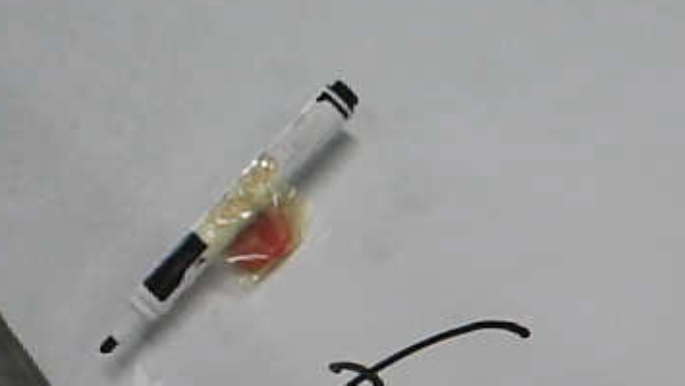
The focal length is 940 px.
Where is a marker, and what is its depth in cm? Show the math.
Location: (330, 107)
Endpoints: (101, 350), (348, 90)
Size in pixels = sqrt((348 - 101)^2 + (350 - 90)^2) = 359 px
True size: about 14.5 cm
Depth = focal length * true size / size in pixels = 940 * 14.5 / 359 = 38.0 cm
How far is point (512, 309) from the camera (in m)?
0.327
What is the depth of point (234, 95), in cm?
41.7
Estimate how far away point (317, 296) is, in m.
0.358
